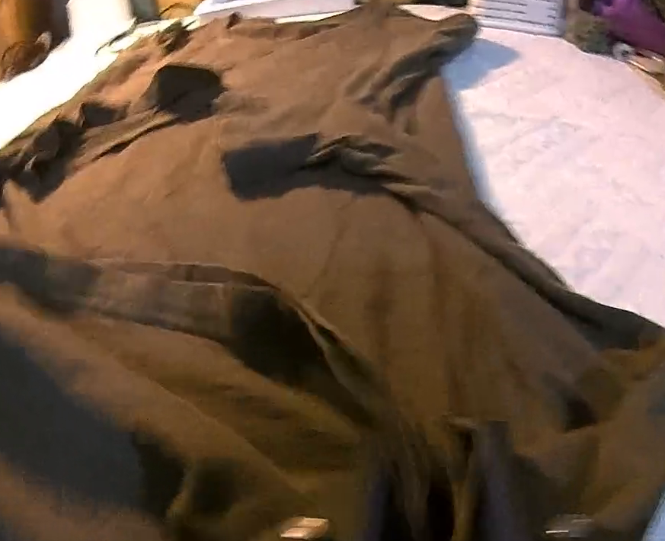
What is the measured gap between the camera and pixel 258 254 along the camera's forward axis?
0.192 metres

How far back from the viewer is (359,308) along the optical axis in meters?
0.164

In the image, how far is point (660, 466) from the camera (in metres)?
0.099

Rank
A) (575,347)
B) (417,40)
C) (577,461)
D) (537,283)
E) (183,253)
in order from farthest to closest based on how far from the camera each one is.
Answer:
(417,40) > (183,253) > (537,283) > (575,347) > (577,461)

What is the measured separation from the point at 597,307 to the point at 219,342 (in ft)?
0.439

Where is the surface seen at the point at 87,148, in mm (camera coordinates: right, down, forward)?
(-174, -86, 288)

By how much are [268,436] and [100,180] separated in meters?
0.201

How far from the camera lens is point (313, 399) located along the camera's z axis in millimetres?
140

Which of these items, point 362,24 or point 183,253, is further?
point 362,24

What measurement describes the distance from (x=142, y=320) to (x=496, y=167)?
180 mm

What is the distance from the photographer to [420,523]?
0.102 metres

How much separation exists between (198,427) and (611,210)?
0.199m

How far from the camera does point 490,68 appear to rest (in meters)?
0.332

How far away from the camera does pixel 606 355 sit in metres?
0.136

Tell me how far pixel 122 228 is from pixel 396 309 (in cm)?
14.4

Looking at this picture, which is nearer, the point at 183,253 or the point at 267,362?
the point at 267,362

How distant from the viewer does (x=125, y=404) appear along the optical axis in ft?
0.447

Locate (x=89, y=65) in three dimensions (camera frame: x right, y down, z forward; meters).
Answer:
(-0.293, -0.237, 0.457)

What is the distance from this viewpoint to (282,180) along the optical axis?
22.6 cm

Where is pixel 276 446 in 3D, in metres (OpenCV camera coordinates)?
(-0.018, 0.051, 0.132)

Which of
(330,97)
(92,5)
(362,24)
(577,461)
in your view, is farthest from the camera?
(92,5)

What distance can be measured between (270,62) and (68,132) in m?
0.168

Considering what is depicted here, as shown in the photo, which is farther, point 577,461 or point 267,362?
point 267,362
